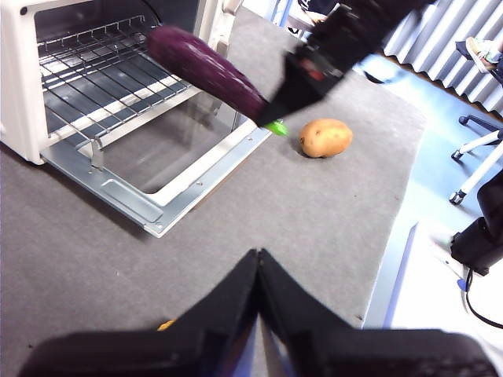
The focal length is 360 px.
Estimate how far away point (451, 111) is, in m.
2.79
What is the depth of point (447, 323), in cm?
44.8
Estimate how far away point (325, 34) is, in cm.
33.1
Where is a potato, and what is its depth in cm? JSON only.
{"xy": [325, 138], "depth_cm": 56.2}
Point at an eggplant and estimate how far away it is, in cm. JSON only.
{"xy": [207, 69], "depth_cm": 34.4}
